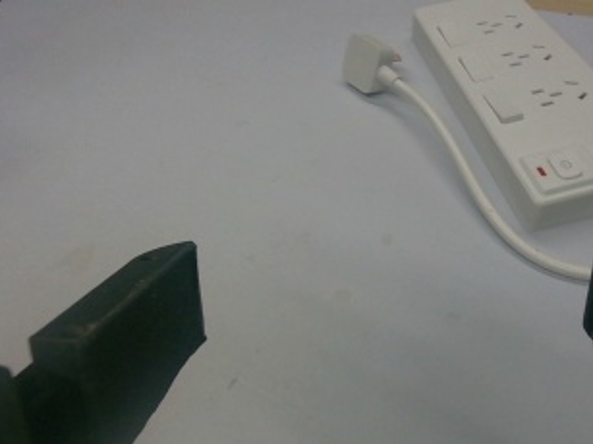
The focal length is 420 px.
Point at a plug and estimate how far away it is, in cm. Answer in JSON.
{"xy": [371, 56], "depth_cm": 29.8}
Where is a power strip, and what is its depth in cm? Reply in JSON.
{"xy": [574, 153], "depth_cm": 23.2}
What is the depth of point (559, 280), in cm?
21.7
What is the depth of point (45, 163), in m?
0.313
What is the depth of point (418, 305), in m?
0.217
